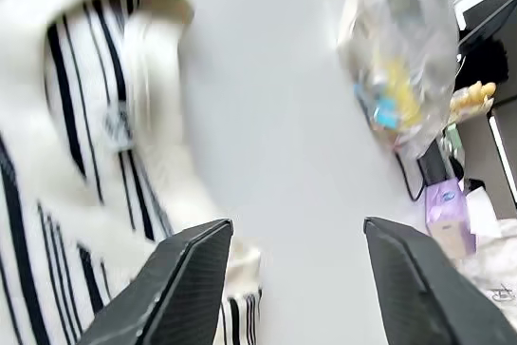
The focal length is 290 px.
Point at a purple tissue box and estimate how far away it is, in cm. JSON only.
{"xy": [448, 221], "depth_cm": 51.6}
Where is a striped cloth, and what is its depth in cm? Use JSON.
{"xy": [55, 285], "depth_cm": 9.4}
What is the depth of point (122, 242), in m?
0.113
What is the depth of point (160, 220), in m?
0.129
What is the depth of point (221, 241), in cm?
9.4
